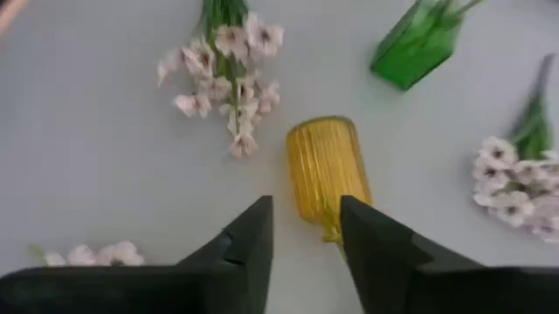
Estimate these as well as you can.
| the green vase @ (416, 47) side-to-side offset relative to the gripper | right: 12 cm |
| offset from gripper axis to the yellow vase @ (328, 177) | right: 3 cm, down: 3 cm |
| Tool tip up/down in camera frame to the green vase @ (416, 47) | up |
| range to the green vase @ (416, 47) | 27 cm |
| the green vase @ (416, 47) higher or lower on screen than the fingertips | higher |
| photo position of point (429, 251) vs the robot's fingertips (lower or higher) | lower |
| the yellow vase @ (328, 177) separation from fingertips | 11 cm |
